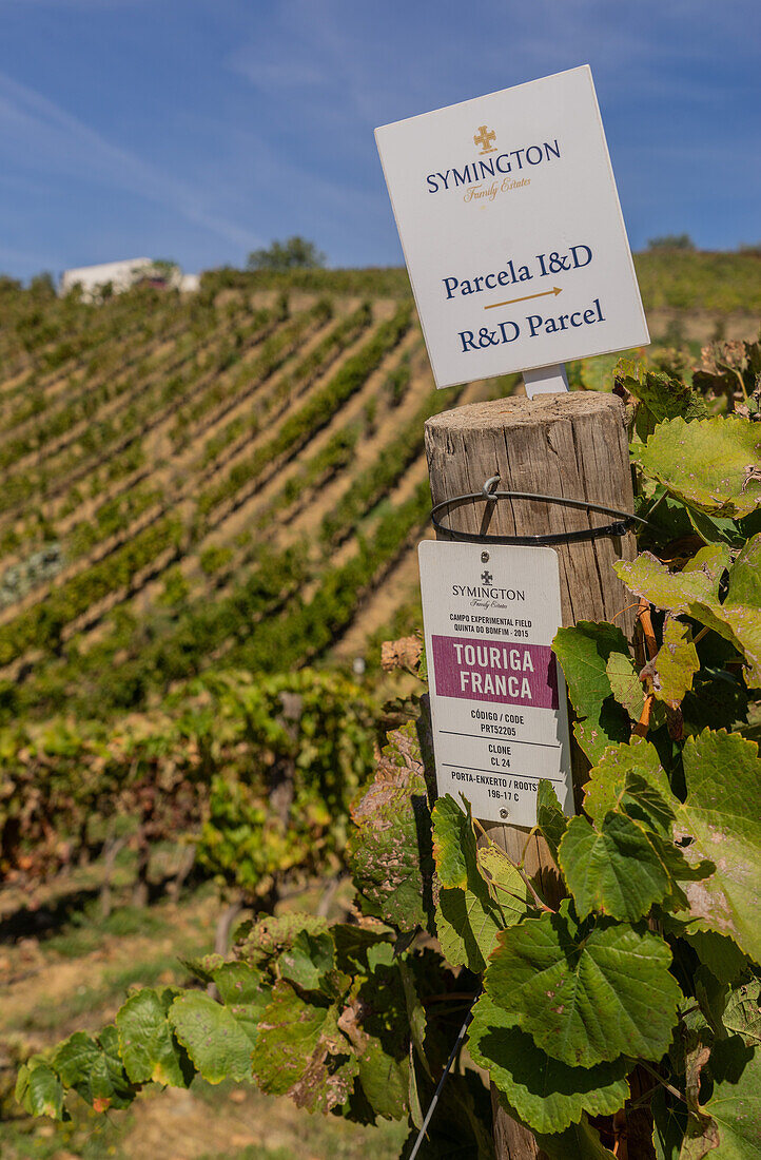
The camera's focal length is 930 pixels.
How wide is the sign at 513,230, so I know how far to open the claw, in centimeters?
Somewhere near 16.4 cm.

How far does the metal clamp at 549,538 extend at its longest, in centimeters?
12.8 cm or so.

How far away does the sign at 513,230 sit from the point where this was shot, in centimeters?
It's about 55.6 cm away.

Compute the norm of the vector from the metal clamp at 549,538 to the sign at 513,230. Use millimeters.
Approximately 187 mm.

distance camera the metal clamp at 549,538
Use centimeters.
Roughly 54.6 cm from the viewpoint.

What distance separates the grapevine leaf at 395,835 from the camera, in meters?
Maybe 0.631 m.

